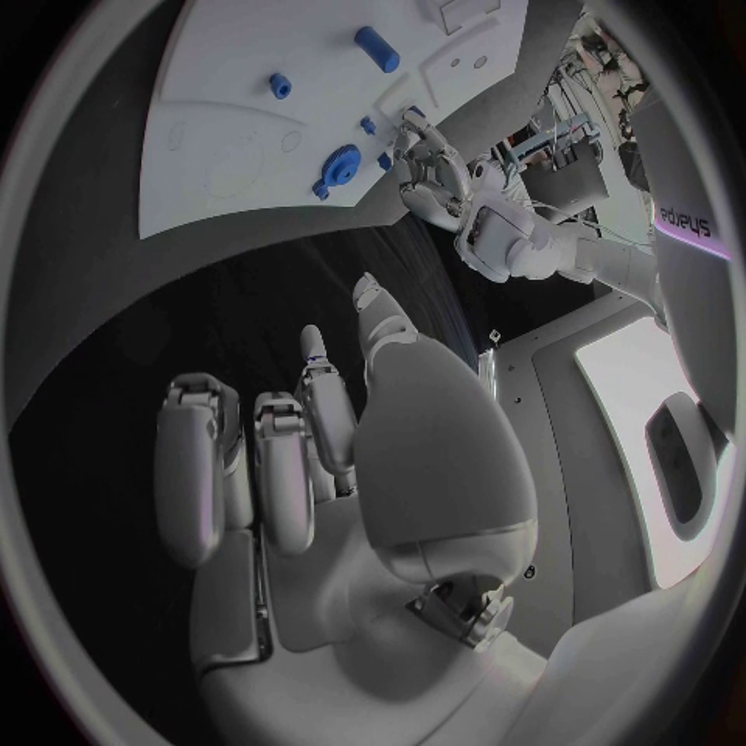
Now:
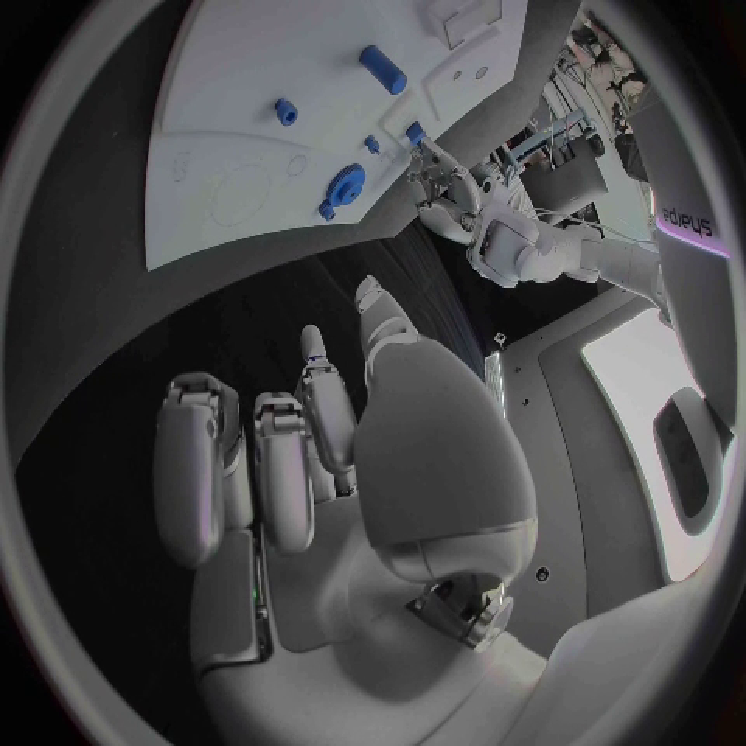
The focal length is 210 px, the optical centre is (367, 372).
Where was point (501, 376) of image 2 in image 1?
[494, 374]
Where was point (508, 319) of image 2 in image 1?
[503, 318]
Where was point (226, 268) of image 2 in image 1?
[218, 242]
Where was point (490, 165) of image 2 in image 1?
[492, 162]
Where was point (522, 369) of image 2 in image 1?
[516, 367]
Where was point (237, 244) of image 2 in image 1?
[229, 218]
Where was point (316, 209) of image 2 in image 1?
[310, 187]
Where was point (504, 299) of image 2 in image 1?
[500, 299]
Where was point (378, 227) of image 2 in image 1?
[374, 214]
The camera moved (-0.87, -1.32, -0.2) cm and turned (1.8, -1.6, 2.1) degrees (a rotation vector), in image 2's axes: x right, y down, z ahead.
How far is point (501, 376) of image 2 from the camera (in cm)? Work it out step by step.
Match in image 1: (494, 374)
Lens distortion: too large to triangulate
Depth by eye ≈ 252.5 cm
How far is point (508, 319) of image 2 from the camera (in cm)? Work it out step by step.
Match in image 1: (503, 318)
Lens distortion: too large to triangulate
Depth by eye ≈ 270.7 cm
